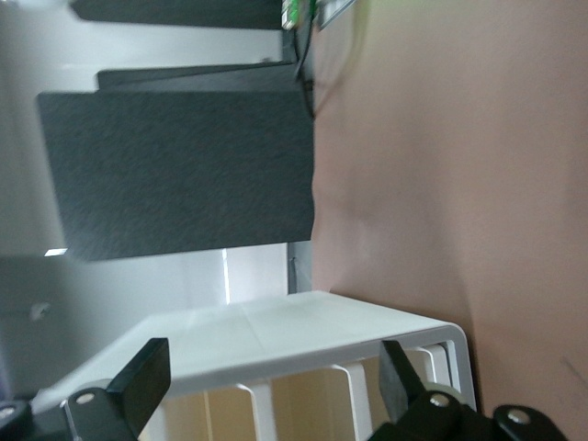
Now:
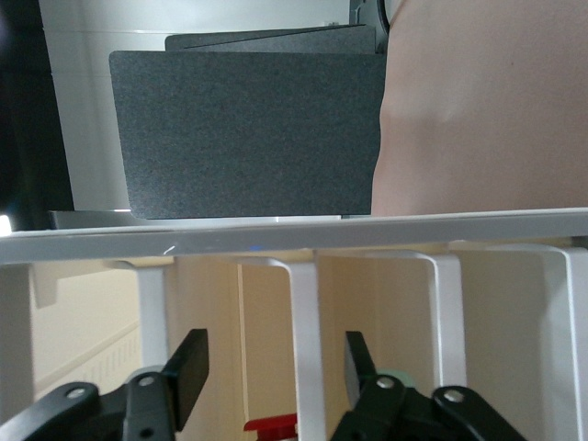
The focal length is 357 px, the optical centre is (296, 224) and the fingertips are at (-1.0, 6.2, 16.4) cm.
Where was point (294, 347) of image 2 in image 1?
out of view
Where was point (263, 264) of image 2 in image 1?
[229, 387]
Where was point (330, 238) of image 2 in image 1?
[277, 367]
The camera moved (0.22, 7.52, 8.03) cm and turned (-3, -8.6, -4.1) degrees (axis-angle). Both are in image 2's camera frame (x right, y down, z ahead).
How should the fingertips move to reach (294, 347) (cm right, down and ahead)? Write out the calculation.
In image 1: out of view, so can't triangulate
Estimated depth ≈ 15.5 cm
Right of the camera = (x - centre x) × depth / focal length = (294 - 296) × 15.5 / 357 = -0.1 cm
Down from the camera = (y - centre y) × depth / focal length = (347 - 224) × 15.5 / 357 = 5.3 cm
From the fingertips = (right, down, depth) - fingertips = (-0.1, 5.3, 15.5) - (-1.0, 6.2, 16.4) = (0.9, -0.9, -0.9) cm
Would the fingertips close on that exact spot? yes
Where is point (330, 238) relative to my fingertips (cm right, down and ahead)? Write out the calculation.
In image 1: (277, 367)
Lens distortion: small
Without the rotation = (277, 367) rotated by (3, 8.6, 4.1) degrees = (321, 346)
Disparity in y = 346 - 238 = 108 px
Pixels from centre = 346 - 224 = 122 px
Depth = (focal length × move down - pixels from centre × move ahead) / disparity = (357 × 7.52 - 122 × 8.03) / 108 = (2684.64 - 979.66) / 108 = 1704.98 / 108 = 15.8 cm
Right of the camera = (x - centre x) × depth / focal length = (330 - 296) × 15.8 / 357 = 1.5 cm
Down from the camera = (y - centre y) × depth / focal length = (238 - 224) × 15.8 / 357 = 0.6 cm
From the fingertips = (right, down, depth) - fingertips = (1.5, 0.6, 15.8) - (-1.0, 6.2, 16.4) = (2.5, -5.6, -0.6) cm
Would the fingertips close on that exact spot? no
